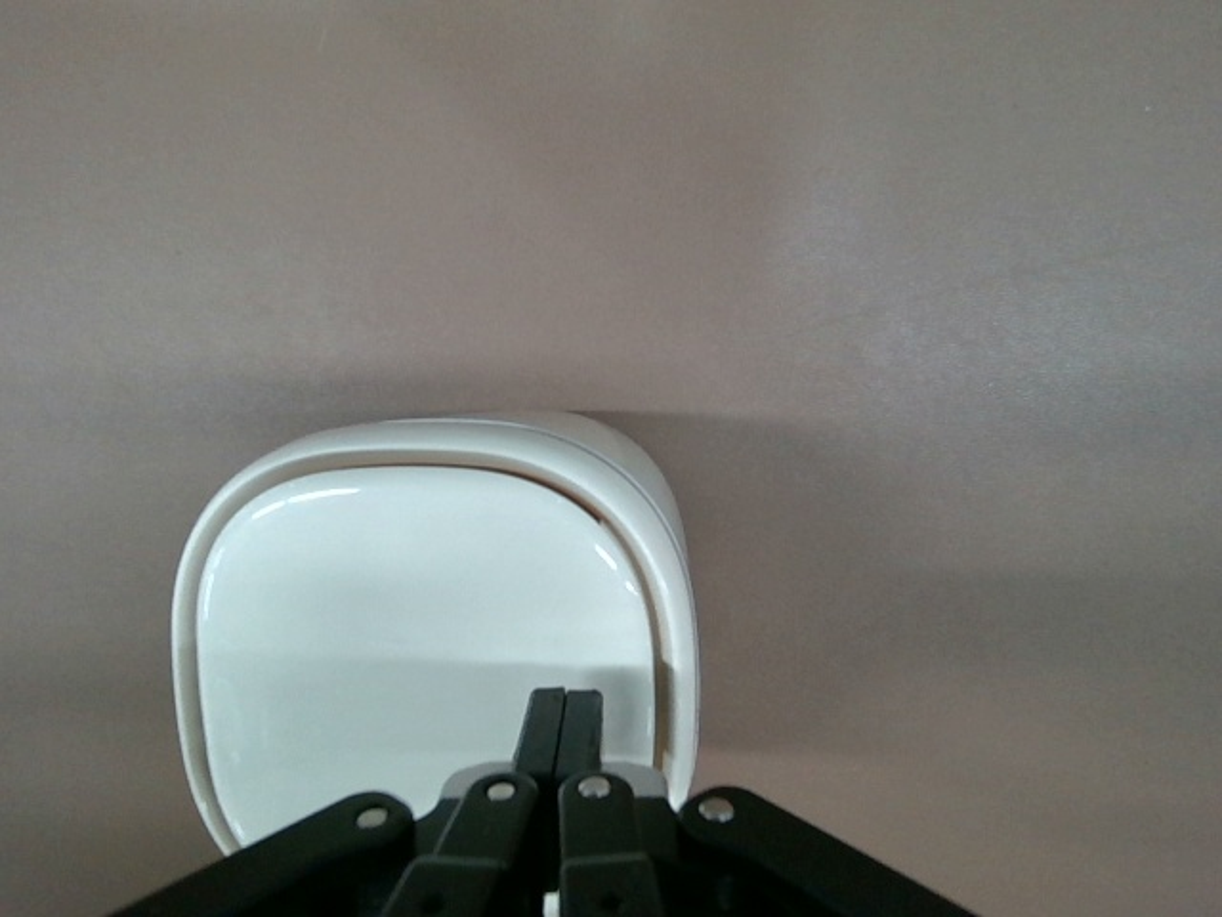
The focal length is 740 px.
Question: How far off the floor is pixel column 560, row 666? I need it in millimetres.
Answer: It's 135 millimetres up.

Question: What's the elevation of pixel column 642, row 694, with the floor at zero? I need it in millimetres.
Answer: Its height is 135 millimetres.

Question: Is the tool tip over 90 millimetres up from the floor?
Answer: Yes.

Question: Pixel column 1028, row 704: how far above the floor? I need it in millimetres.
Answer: Its height is 0 millimetres.

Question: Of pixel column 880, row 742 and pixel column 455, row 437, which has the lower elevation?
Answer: Pixel column 880, row 742 is lower.

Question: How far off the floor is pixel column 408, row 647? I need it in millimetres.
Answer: Its height is 136 millimetres.

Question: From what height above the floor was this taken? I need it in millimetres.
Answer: The camera is at 300 millimetres.

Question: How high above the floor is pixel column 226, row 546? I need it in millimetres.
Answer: Its height is 137 millimetres.

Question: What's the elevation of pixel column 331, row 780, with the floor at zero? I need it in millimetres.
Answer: Its height is 136 millimetres.

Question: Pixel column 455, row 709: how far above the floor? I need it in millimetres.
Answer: Its height is 135 millimetres.

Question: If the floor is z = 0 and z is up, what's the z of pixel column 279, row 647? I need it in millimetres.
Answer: Its height is 137 millimetres.

